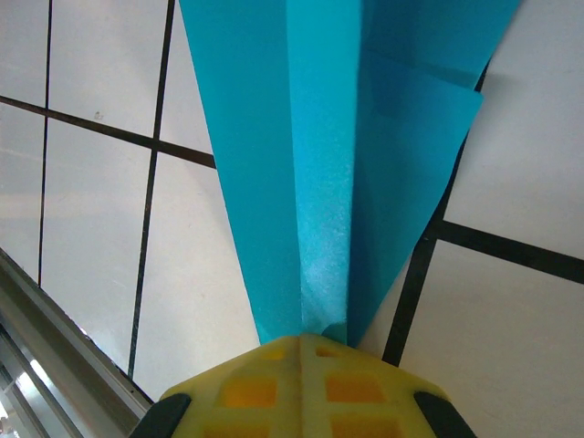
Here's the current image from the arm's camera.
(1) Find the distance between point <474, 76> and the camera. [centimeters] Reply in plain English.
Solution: The estimated depth of point <474, 76> from the camera is 6.5 centimeters.
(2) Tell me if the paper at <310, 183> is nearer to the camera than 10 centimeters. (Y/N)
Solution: Y
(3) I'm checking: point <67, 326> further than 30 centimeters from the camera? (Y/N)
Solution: N
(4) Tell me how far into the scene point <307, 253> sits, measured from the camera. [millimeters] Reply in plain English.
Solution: The depth of point <307, 253> is 84 millimeters.
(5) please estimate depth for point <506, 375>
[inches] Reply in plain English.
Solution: From where the picture was taken, point <506, 375> is about 2.7 inches away.
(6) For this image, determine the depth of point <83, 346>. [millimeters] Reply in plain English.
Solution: Point <83, 346> sits 190 millimeters from the camera.
